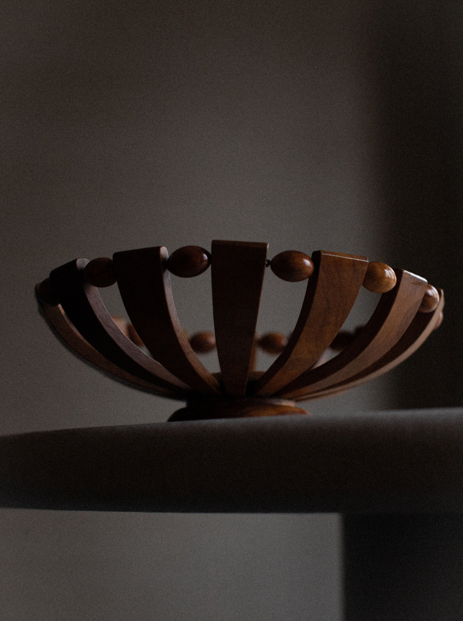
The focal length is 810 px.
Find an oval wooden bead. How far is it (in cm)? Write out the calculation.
Pixel: (292, 266)
Edge pixels: (270, 264), (313, 268)
Size in the image = √((313 − 270)² + (268 − 264)²) = 43 px
Actual size ≈ 2.8 cm
Depth = focal length × actual size / size in the image = 810 × 2.8 / 43 = 52.7 cm
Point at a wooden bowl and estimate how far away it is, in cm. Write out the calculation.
Pixel: (238, 325)
Edge pixels: (45, 318), (431, 331)
Size in the image = √((431 − 45)² + (331 − 318)²) = 386 px
Actual size ≈ 27.1 cm
Depth = focal length × actual size / size in the image = 810 × 27.1 / 386 = 56.9 cm
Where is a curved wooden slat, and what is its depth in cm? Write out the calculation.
Pixel: (236, 307)
Edge pixels: (233, 395), (238, 242)
Size in the image = √((238 − 233)² + (395 − 242)²) = 153 px
Actual size ≈ 9.9 cm
Depth = focal length × actual size / size in the image = 810 × 9.9 / 153 = 52.4 cm
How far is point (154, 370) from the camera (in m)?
0.60
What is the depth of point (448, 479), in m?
0.41
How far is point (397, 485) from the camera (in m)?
0.42
